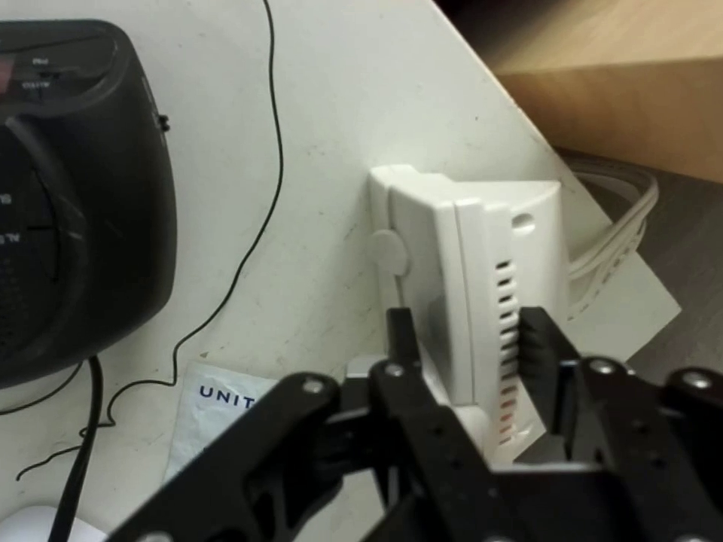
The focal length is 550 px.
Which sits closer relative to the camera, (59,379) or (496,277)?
(496,277)

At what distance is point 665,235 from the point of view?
13.81 inches

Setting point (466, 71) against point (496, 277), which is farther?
point (466, 71)

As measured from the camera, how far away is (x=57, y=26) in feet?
0.550

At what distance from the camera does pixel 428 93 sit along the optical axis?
20.1cm

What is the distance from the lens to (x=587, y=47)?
0.668ft

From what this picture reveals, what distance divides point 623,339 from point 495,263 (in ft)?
0.399

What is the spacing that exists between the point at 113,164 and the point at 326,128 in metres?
0.075

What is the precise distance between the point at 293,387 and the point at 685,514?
0.242ft

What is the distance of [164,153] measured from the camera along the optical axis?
17.1 centimetres

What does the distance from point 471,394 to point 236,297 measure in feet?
0.326

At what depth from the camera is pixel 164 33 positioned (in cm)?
18.3

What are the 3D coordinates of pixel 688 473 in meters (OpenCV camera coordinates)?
(0.051, 0.031, 0.085)

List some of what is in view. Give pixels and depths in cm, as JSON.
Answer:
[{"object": "wooden headboard", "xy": [645, 113], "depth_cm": 18.4}, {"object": "packet", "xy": [216, 409], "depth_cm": 22.7}]

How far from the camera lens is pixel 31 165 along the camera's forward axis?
0.147 m

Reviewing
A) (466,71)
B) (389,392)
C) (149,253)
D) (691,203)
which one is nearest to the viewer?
(389,392)

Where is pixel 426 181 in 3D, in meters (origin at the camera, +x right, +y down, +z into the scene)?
(0.023, -0.031, 0.192)

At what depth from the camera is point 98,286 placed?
0.164 meters
